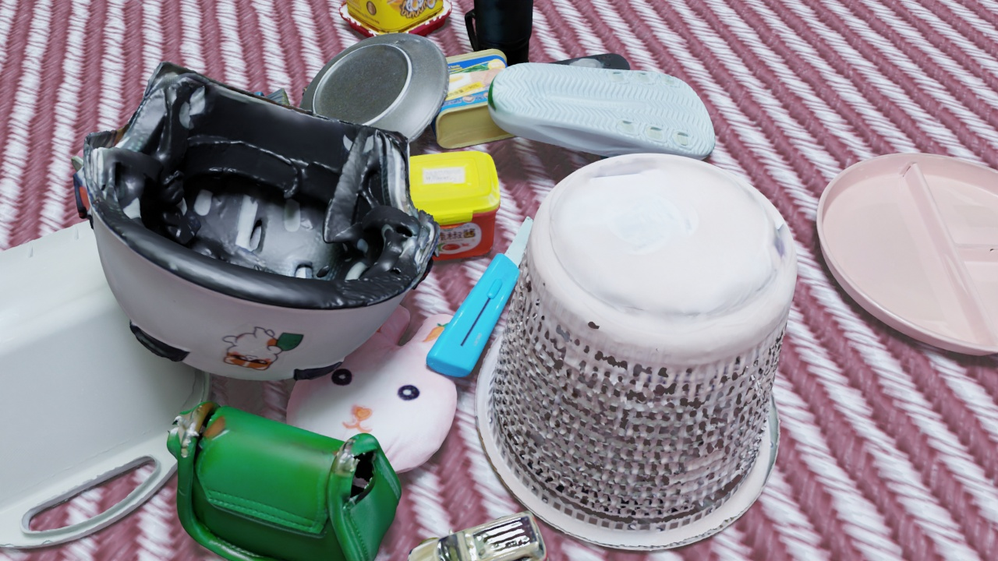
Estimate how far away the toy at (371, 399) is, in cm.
53.8
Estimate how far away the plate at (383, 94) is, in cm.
73.6
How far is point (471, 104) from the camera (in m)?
0.722
